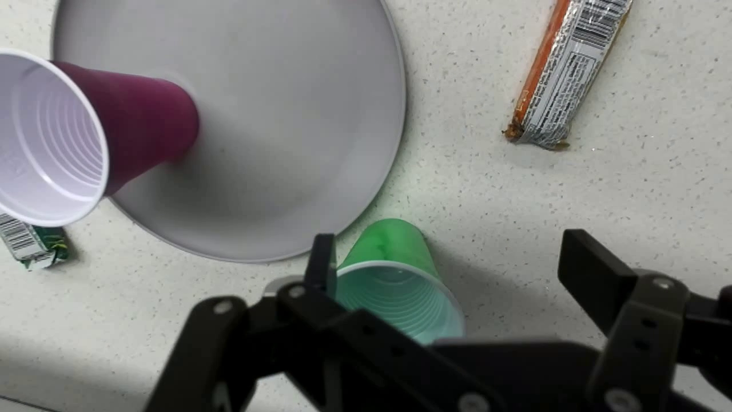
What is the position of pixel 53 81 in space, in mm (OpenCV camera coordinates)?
(-192, -73, 253)

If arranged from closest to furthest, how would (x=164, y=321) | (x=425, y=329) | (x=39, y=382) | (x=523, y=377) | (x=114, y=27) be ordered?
(x=523, y=377) < (x=425, y=329) < (x=114, y=27) < (x=164, y=321) < (x=39, y=382)

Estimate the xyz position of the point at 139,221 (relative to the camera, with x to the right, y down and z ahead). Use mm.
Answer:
(-191, 17, 346)

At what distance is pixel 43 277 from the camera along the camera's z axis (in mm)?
388

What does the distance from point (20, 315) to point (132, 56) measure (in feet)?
0.936

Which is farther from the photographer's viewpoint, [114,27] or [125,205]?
[125,205]

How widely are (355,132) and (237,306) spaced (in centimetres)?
22.7

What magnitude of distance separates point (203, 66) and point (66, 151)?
0.108 meters

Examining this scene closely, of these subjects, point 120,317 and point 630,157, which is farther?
point 120,317

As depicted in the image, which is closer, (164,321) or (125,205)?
(125,205)

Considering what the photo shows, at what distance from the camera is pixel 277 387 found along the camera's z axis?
15.89 inches

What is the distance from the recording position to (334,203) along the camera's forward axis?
33.1 centimetres

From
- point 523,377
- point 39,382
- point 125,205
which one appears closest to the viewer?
point 523,377

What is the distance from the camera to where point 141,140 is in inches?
9.65

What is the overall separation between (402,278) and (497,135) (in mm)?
135

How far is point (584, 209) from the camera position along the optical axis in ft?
1.056

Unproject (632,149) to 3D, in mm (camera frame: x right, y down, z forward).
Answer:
(191, -38, 305)

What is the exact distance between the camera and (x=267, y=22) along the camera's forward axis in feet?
0.984

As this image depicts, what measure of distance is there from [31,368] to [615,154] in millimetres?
574

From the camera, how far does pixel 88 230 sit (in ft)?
1.209

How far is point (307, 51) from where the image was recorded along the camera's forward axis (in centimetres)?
30.3

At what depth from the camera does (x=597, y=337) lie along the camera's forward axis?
0.353 meters

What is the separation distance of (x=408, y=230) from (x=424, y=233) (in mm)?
37
